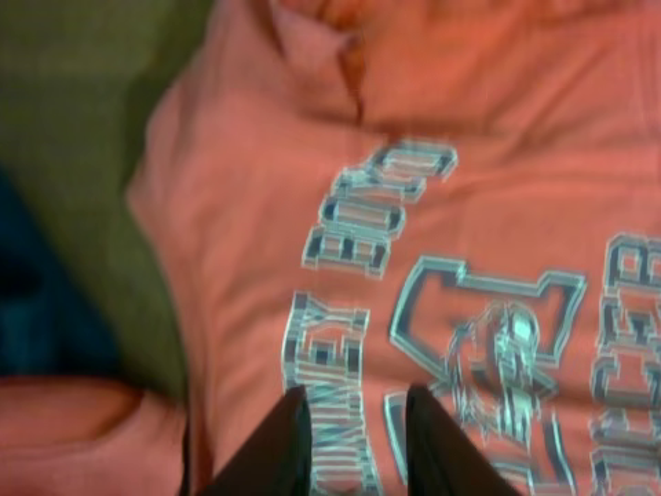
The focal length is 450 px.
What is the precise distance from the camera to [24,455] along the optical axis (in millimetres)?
204

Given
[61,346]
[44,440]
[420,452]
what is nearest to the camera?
[420,452]

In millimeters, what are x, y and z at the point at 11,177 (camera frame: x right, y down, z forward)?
(-165, -37, 242)

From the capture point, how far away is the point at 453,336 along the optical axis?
0.245 meters

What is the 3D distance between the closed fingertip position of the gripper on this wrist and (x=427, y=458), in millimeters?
30

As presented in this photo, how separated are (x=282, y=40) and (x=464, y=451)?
0.227 m

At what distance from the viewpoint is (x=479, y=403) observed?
9.43 inches

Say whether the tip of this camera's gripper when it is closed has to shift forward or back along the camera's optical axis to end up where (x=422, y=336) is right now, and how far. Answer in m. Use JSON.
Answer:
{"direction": "forward", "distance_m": 0.151}

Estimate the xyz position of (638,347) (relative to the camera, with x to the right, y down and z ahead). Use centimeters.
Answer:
(17.6, 5.7, 24.1)

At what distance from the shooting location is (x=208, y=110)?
0.773 ft

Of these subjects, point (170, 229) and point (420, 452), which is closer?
point (420, 452)

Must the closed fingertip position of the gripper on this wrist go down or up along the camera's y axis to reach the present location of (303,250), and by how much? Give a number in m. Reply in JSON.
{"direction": "up", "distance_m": 0.033}

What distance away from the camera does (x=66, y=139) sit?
0.242 meters

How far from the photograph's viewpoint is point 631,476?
0.762ft

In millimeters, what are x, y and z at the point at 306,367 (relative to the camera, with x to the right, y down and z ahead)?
(-13, 65, 246)

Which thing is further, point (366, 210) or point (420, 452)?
point (366, 210)

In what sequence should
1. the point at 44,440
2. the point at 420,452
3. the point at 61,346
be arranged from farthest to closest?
the point at 61,346, the point at 44,440, the point at 420,452

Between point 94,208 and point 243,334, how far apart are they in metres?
0.103

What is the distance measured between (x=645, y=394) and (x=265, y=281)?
0.223 m

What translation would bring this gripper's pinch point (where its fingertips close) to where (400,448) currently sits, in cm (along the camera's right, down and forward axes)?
(3.3, 7.7, 14.9)

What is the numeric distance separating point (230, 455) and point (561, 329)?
0.198 meters

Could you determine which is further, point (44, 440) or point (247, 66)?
point (247, 66)

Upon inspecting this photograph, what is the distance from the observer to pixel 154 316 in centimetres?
25.2

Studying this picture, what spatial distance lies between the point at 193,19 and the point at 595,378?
29.2cm

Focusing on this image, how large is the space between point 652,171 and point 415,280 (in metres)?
0.153

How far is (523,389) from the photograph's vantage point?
0.240 m

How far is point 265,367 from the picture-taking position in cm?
24.5
